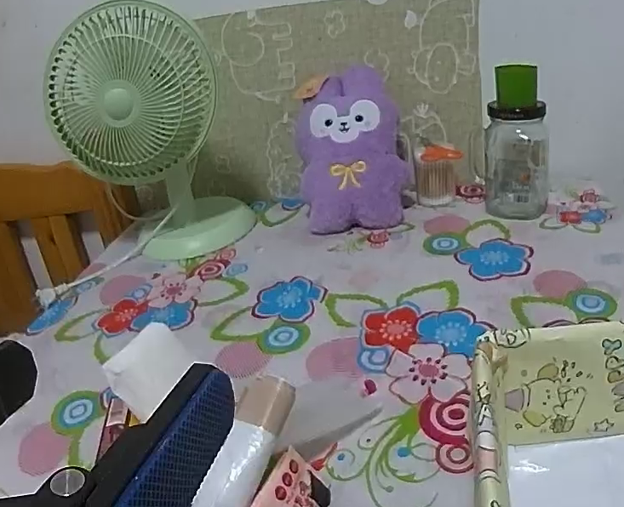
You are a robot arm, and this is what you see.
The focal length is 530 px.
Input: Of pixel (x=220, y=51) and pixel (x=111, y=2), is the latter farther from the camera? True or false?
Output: false
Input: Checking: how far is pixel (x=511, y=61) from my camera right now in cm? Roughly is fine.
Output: 66 cm
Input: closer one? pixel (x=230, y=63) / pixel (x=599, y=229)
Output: pixel (x=599, y=229)
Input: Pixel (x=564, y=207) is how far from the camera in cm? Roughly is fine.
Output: 62 cm
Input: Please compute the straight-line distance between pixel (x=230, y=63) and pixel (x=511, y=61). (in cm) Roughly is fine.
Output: 41 cm
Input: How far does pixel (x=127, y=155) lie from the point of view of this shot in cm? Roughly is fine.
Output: 58 cm
